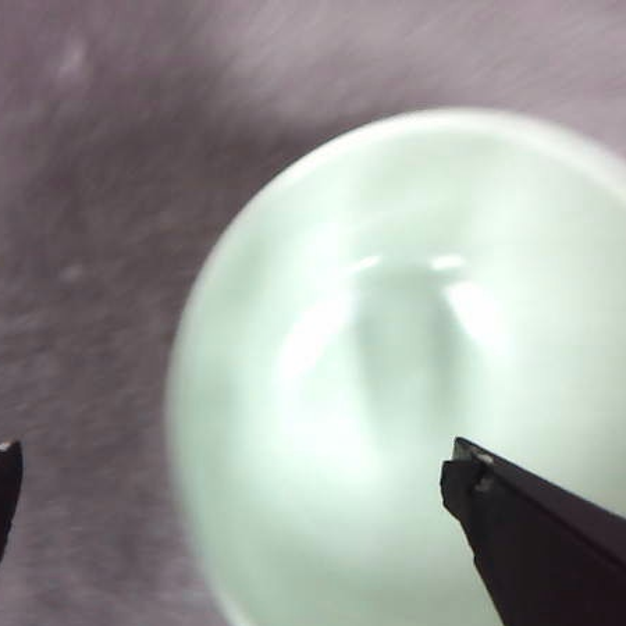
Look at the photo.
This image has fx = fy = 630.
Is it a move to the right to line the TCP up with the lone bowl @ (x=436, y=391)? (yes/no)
yes

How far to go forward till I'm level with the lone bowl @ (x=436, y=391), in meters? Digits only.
0.072

